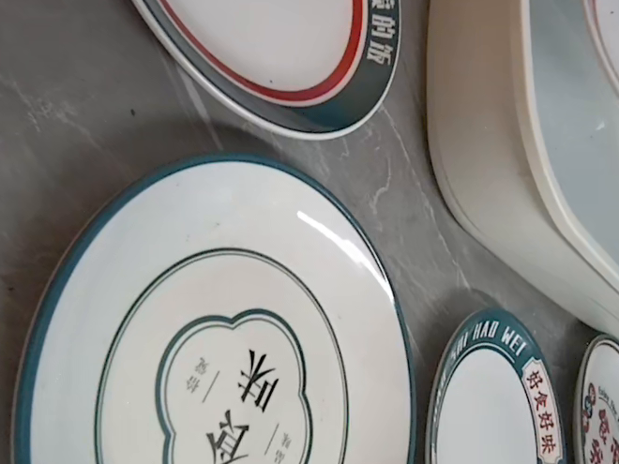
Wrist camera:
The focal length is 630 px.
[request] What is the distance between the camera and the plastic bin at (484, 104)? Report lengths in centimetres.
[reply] 36.8cm or so.
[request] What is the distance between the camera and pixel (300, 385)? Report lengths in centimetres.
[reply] 30.6cm or so.
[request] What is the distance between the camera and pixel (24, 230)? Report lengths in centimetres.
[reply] 23.1cm or so.
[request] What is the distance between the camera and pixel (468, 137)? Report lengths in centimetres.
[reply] 38.0cm or so.
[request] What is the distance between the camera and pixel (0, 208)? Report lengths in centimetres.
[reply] 22.6cm or so.
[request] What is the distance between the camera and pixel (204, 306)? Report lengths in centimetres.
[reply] 27.3cm or so.
